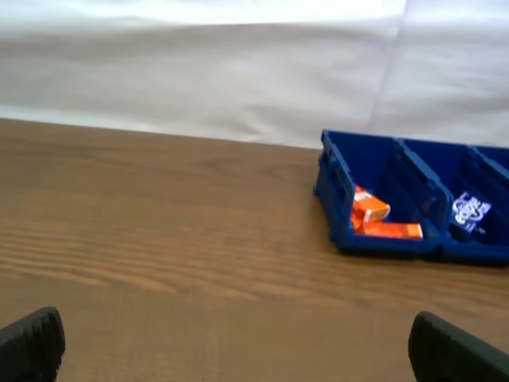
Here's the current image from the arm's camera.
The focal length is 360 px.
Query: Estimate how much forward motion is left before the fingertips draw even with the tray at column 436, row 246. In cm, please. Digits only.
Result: 24
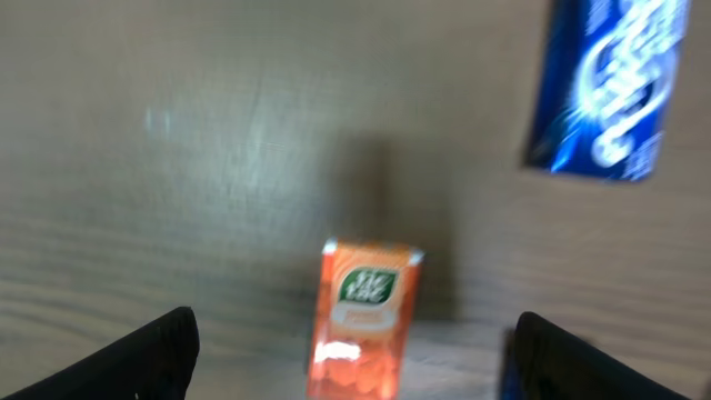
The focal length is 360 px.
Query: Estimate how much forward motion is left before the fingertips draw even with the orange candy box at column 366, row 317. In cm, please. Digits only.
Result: 3
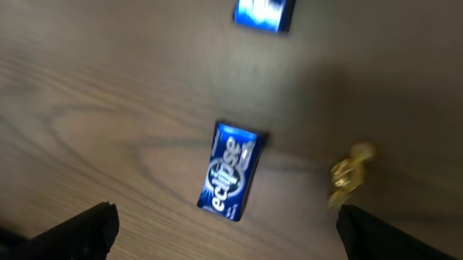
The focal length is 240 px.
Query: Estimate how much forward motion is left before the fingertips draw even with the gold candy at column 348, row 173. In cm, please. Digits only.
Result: 6
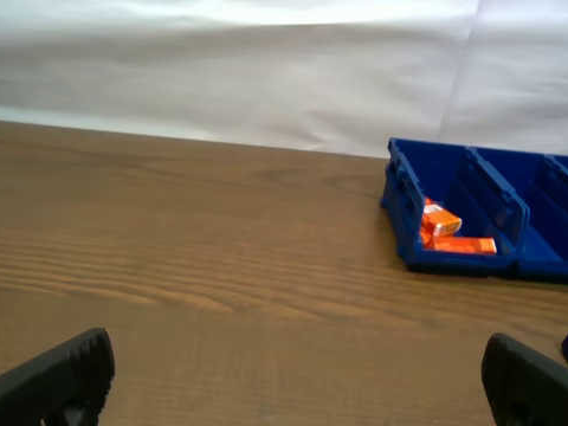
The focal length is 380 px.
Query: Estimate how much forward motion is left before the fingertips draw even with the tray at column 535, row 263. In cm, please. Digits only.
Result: 24
